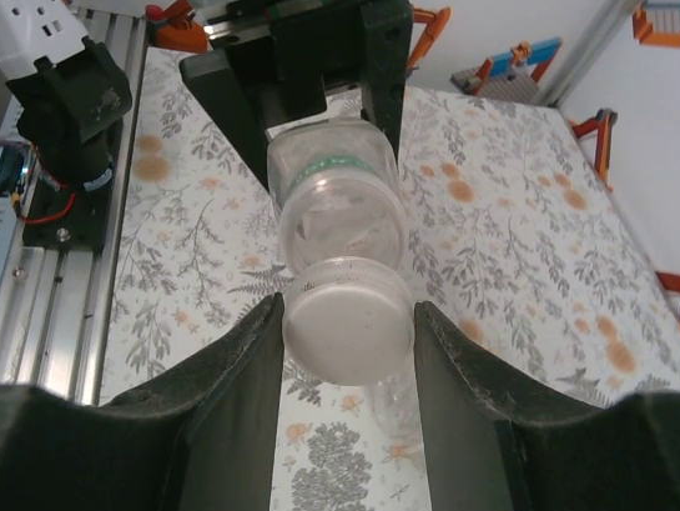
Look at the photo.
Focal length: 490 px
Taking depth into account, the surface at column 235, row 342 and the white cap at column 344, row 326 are 4.1 cm apart.
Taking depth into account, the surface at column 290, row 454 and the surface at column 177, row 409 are 39.3 cm apart.
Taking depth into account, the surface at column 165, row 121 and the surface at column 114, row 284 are 23.9 cm apart.
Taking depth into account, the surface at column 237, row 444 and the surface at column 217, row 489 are 1.2 cm apart.
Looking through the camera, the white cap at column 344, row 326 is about 13.9 cm away.
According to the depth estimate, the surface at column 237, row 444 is 8.5 cm from the camera.
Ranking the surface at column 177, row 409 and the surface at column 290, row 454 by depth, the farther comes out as the surface at column 290, row 454.
